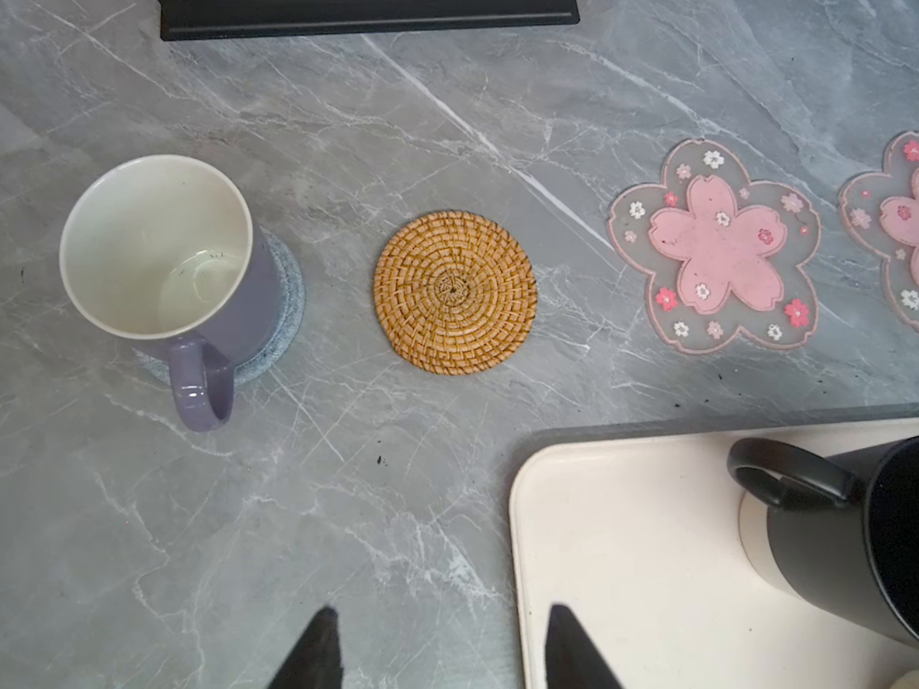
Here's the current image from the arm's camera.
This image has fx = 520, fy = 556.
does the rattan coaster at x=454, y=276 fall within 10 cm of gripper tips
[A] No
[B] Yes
A
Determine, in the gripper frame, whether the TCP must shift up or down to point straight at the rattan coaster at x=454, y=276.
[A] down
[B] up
A
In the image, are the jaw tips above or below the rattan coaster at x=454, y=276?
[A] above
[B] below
B
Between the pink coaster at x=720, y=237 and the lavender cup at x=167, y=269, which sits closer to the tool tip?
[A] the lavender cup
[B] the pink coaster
A
